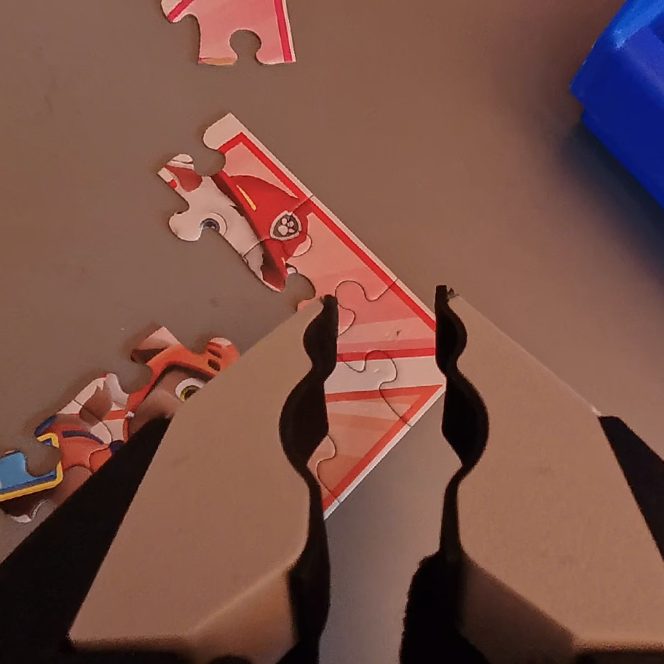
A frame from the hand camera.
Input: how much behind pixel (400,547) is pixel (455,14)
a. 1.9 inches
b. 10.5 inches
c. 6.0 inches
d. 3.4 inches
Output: a.
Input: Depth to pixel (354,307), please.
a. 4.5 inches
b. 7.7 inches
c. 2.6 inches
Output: b.
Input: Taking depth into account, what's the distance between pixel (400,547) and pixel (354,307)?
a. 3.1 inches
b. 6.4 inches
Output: a.
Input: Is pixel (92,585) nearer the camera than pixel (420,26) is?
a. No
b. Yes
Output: b.
